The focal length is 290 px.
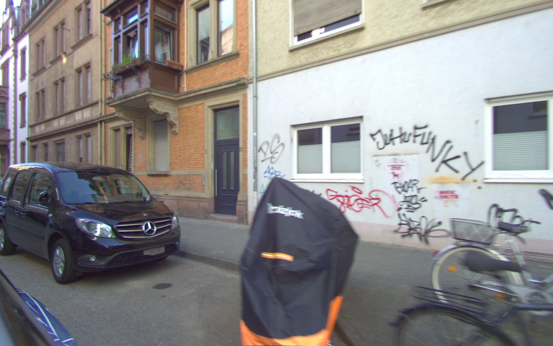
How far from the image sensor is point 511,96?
469 centimetres

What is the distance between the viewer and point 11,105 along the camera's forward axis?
22181 millimetres

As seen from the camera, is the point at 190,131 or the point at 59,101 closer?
the point at 190,131

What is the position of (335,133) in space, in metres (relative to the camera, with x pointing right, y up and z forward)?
(2.54, 1.51, 11.51)

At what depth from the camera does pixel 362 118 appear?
6.18 meters

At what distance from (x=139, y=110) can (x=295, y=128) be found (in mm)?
6855

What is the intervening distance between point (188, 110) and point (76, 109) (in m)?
9.17

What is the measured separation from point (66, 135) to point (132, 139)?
20.8 feet

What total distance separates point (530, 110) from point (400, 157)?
17.3ft

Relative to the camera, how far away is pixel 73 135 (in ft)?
49.6

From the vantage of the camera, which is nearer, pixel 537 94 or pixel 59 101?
pixel 537 94

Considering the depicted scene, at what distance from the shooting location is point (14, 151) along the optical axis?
71.4 feet

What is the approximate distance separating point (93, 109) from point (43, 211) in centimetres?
1115

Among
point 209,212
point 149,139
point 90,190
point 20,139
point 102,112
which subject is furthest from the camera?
point 20,139

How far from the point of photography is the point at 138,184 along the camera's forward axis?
5.68 metres

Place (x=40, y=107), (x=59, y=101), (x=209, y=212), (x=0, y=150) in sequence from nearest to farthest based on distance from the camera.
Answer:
(x=209, y=212), (x=59, y=101), (x=40, y=107), (x=0, y=150)

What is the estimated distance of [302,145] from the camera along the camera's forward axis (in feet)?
23.6

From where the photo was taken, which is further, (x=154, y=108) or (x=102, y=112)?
(x=102, y=112)

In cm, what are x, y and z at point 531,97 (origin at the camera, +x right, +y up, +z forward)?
(413, 116, 457)

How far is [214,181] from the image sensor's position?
29.5 ft

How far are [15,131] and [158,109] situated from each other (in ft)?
66.3

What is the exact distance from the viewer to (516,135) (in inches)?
188

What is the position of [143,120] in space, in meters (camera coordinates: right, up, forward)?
(-4.95, 1.95, 11.08)
